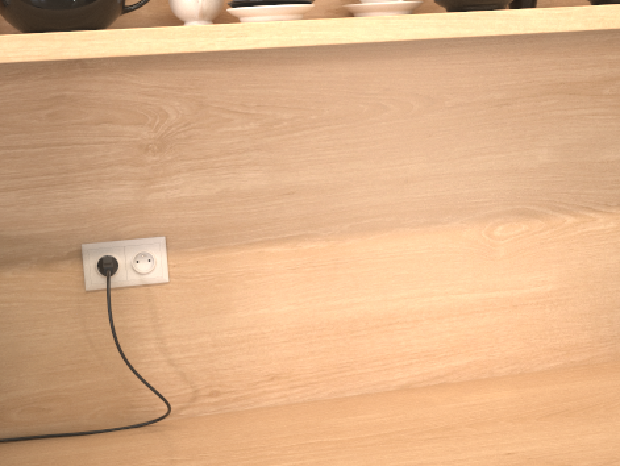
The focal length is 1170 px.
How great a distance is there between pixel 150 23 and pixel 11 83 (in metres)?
0.26

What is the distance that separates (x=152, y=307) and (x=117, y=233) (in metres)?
0.15

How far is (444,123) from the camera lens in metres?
2.18

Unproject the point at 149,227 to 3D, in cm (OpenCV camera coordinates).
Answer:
(-29, -1, 211)

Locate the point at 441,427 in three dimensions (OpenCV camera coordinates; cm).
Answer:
(23, 34, 201)

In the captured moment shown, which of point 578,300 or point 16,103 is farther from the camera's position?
point 578,300

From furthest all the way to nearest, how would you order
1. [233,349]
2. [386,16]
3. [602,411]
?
[233,349]
[602,411]
[386,16]

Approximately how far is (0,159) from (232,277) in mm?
452

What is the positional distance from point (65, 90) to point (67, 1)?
0.28 m

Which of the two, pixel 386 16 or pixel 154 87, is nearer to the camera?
pixel 386 16

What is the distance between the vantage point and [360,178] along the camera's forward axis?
2170mm

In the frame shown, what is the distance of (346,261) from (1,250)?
61 cm

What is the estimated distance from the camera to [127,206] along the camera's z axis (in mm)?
2098

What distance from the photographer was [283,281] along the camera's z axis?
217 centimetres

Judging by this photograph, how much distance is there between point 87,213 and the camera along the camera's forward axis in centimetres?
209

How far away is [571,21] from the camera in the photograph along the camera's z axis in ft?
6.35

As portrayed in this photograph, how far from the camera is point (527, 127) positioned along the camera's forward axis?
7.28ft

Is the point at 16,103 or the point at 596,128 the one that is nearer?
the point at 16,103

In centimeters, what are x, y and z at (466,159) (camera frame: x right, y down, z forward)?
(30, -14, 220)

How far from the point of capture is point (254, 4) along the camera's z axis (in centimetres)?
186

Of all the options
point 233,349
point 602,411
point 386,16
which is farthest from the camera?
point 233,349

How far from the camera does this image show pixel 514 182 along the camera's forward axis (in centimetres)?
223

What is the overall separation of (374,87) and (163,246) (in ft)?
1.58
